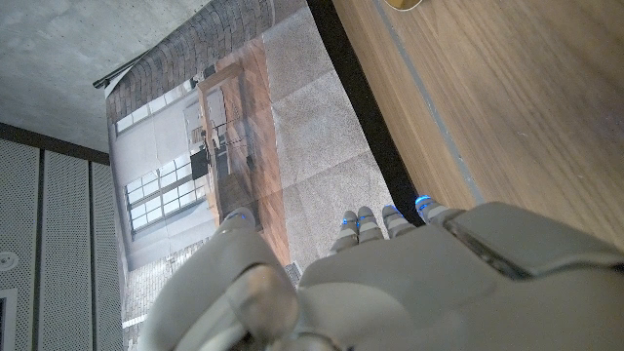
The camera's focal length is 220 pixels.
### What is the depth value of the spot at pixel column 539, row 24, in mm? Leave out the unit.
121

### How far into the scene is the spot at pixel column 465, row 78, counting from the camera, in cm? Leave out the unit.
19.6

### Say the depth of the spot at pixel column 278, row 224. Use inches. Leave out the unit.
21.0

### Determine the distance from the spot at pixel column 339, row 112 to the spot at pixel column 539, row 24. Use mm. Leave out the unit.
440

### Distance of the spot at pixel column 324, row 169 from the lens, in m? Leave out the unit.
0.530

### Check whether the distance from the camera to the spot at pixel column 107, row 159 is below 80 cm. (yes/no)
no

